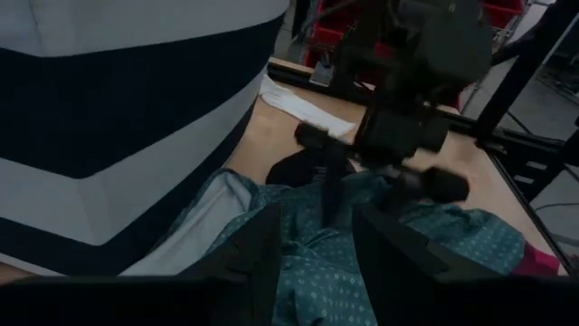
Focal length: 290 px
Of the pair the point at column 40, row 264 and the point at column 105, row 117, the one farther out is the point at column 40, row 264.
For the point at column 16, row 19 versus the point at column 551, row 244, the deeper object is the point at column 551, row 244.
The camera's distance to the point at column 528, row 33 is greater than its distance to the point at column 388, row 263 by 51.3 cm.
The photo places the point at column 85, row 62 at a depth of 11.6 cm.
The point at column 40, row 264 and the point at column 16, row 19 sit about 22.5 cm from each other.
